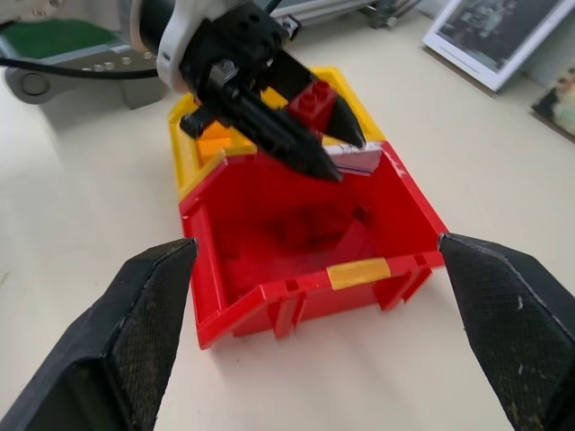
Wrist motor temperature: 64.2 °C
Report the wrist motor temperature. The wrist motor temperature is 64.2 °C.
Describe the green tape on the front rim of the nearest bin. The tape is yellowish, not green.
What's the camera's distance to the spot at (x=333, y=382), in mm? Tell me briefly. 246 millimetres from the camera.
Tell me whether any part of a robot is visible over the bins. Yes, a black robotic gripper is visible over the bins.
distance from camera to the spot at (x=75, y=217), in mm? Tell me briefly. 303 millimetres from the camera.
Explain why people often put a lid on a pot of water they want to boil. A lid traps heat and steam, so the water boils sooner.
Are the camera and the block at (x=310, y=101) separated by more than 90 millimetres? yes
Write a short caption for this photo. Robot hand sorting toy blocks
